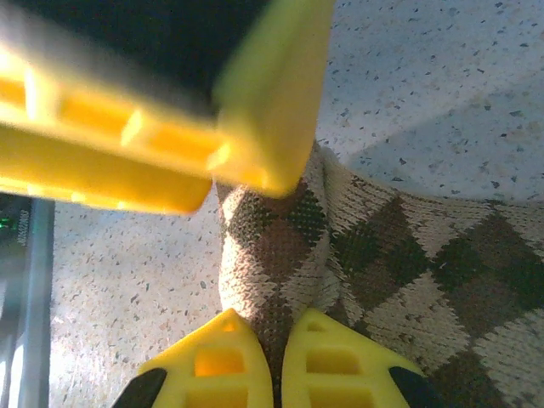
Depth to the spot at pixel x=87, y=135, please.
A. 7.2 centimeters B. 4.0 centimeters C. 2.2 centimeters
B. 4.0 centimeters
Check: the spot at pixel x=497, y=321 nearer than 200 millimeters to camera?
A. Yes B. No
A. Yes
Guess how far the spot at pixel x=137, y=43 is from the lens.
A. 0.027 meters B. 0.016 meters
A. 0.027 meters
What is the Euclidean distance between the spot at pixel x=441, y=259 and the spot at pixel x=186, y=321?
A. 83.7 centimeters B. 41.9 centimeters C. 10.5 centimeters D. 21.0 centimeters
C. 10.5 centimeters
